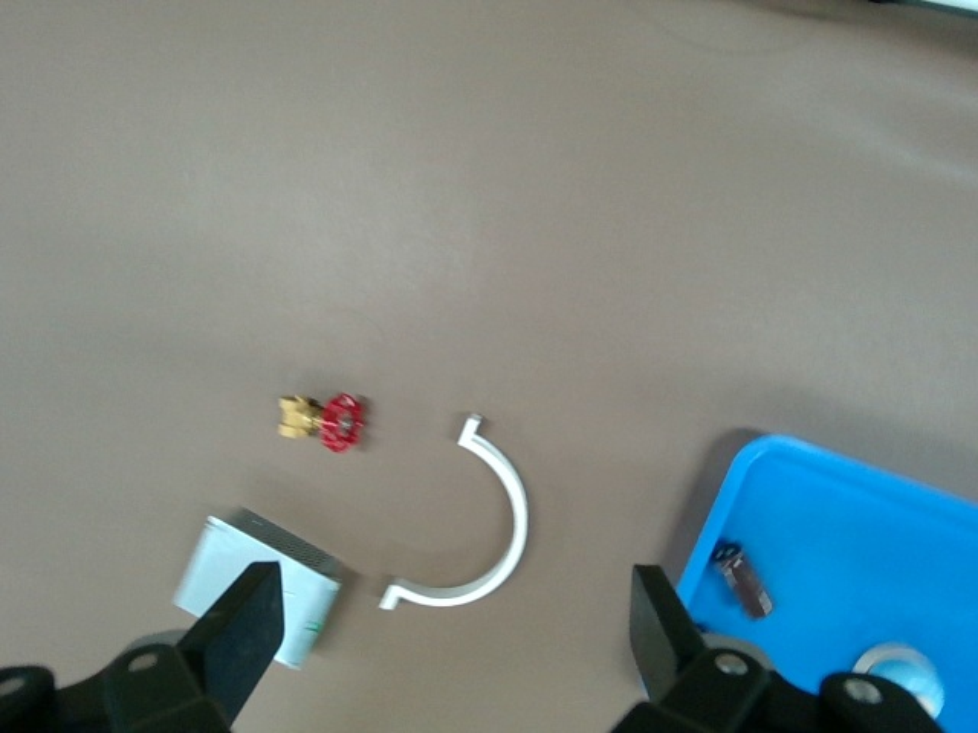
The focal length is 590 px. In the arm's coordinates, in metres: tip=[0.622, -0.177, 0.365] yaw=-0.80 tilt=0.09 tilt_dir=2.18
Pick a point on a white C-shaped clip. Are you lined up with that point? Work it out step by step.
White C-shaped clip: at (402, 588)
Where the gripper would land: (520, 411)
Gap right in the image ≈ -0.112 m
Gap up in the image ≈ -0.161 m
Image right, in the arm's axes = (cos(yaw), sin(yaw)) = (cos(-0.80), sin(-0.80)) = (0.697, -0.717)
Image up, in the arm's axes = (-sin(yaw), cos(yaw)) = (0.717, 0.697)
Move = gap right * image right + gap up * image up = -0.112 * (0.697, -0.717) + (-0.161) * (0.717, 0.697) = (-0.194, -0.032) m
Goal = tip + move = (0.622, -0.177) + (-0.194, -0.032) = (0.428, -0.209) m
Length of the move = sqrt((-0.194)^2 + (-0.032)^2) = 0.197 m
Lined up (within 0.02 m)? 0.197 >= 0.02, so no
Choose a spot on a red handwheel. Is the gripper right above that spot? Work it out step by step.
Red handwheel: at (341, 426)
Where the gripper would land: (520, 411)
Gap right in the image ≈ -0.154 m
Gap up in the image ≈ -0.006 m
Image right, in the arm's axes = (cos(yaw), sin(yaw)) = (cos(-0.80), sin(-0.80)) = (0.697, -0.717)
Image up, in the arm's axes = (-sin(yaw), cos(yaw)) = (0.717, 0.697)
Move = gap right * image right + gap up * image up = -0.154 * (0.697, -0.717) + (-0.006) * (0.717, 0.697) = (-0.112, 0.106) m
Goal = tip + move = (0.622, -0.177) + (-0.112, 0.106) = (0.510, -0.071) m
Length of the move = sqrt((-0.112)^2 + 0.106^2) = 0.154 m
Lined up (within 0.02 m)? 0.154 >= 0.02, so no
